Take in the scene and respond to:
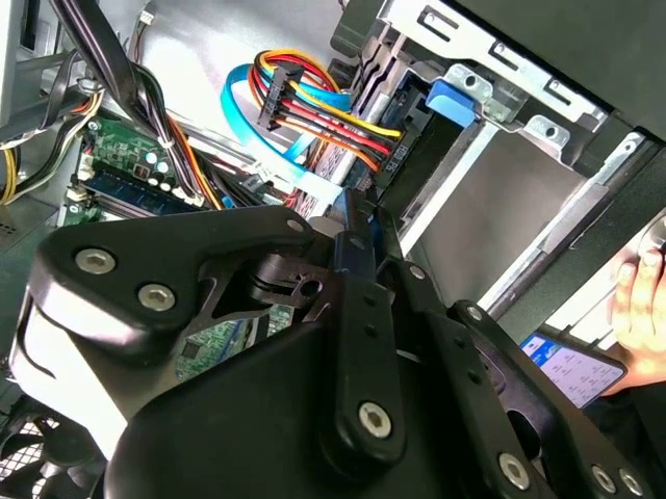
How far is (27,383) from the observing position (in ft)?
0.257

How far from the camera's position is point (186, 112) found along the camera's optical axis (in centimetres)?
29.5

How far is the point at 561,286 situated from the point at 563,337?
296 millimetres

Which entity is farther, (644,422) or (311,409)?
(644,422)

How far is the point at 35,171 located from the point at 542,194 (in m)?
0.340

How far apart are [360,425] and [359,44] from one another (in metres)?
0.105

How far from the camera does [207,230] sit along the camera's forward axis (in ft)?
0.302

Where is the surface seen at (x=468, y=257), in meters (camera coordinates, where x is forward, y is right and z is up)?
(0.238, 0.079, -0.006)

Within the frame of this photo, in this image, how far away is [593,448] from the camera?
0.085 metres

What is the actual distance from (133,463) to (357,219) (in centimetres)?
9.4

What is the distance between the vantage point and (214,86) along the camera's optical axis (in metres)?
0.287

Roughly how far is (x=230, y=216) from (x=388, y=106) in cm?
8.2

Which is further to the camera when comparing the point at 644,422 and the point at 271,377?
the point at 644,422

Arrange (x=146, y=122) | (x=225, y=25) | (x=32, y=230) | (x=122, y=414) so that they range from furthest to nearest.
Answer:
(x=32, y=230)
(x=225, y=25)
(x=146, y=122)
(x=122, y=414)

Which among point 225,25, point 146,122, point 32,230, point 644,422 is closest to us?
point 146,122

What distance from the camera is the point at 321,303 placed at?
10.0cm

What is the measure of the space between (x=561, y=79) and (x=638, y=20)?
23mm

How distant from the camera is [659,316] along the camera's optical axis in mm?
346

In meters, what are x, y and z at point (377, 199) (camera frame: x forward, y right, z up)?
(0.165, 0.018, 0.019)

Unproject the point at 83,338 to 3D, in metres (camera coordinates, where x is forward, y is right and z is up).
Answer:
(0.068, -0.041, -0.015)

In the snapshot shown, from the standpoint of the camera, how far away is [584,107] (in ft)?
0.429

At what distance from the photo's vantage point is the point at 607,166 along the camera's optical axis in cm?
14.3
